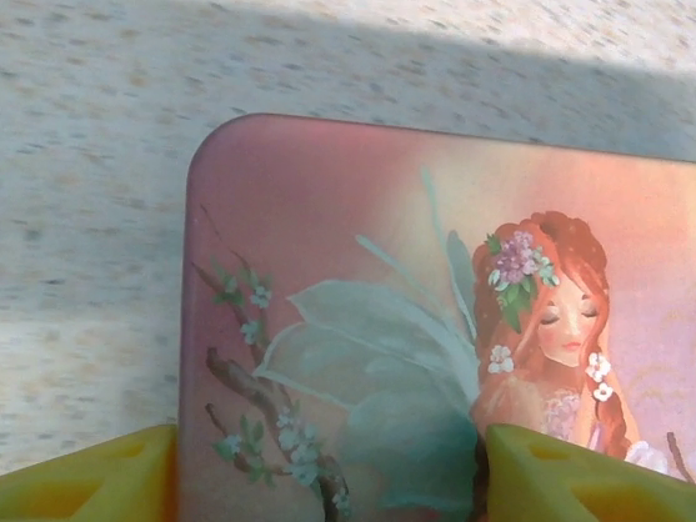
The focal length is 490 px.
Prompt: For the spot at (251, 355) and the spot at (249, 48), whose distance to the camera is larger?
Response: the spot at (249, 48)

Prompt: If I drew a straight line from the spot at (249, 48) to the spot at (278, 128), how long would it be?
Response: around 111mm

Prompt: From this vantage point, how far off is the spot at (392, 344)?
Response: around 88mm

